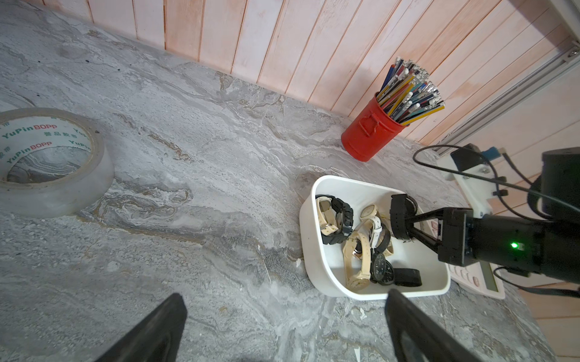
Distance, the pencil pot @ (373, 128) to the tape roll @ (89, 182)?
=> Somewhere around 44.2 centimeters.
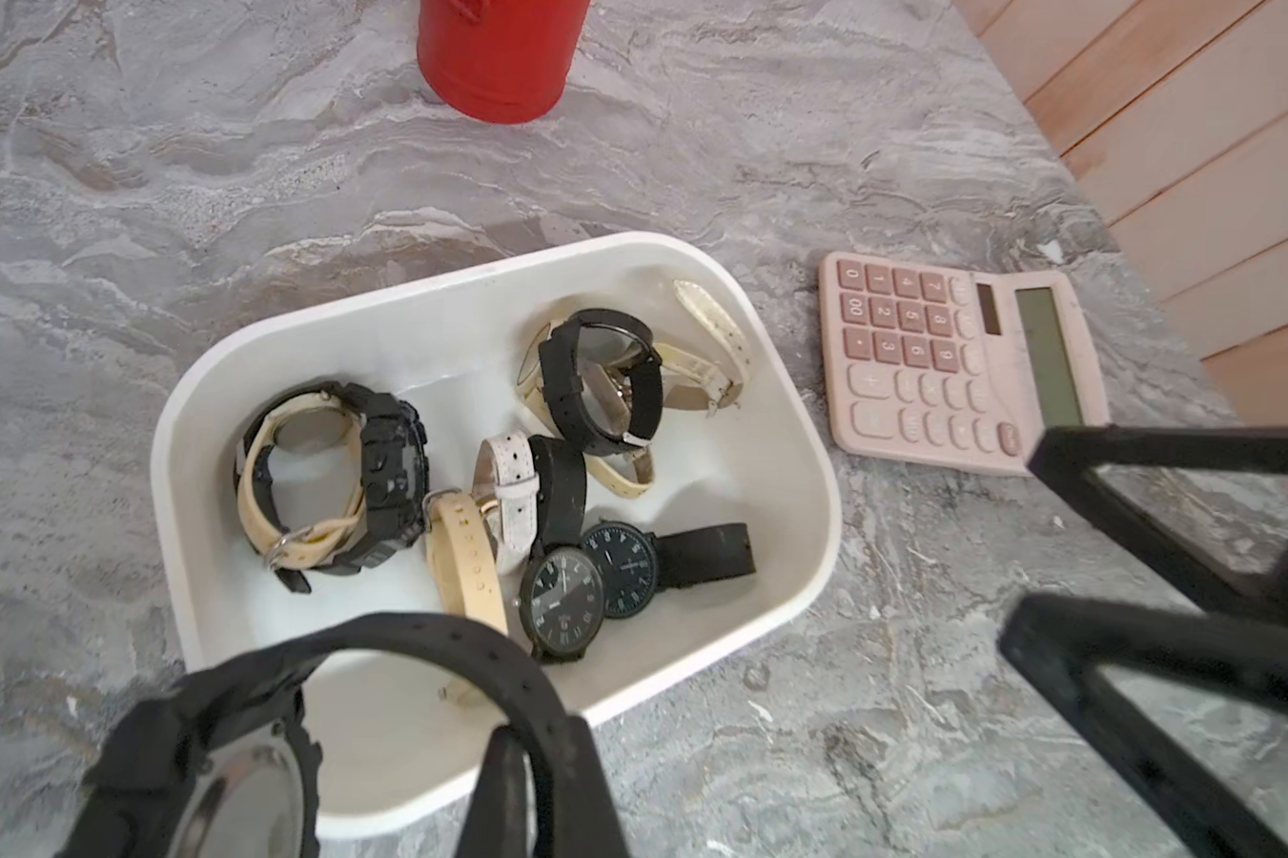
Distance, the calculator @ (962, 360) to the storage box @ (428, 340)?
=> Somewhere around 29.5 centimeters.
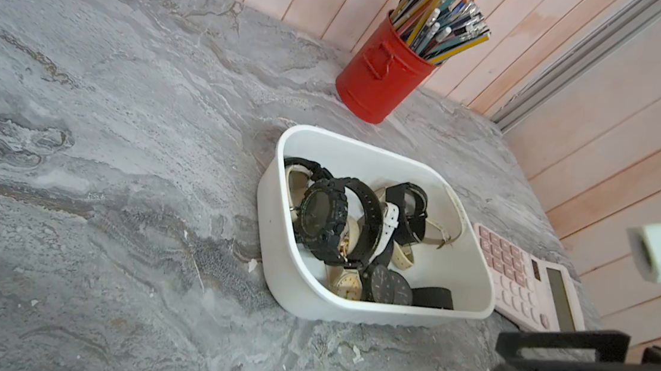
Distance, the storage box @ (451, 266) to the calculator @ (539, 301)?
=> Somewhere around 16.7 centimeters.
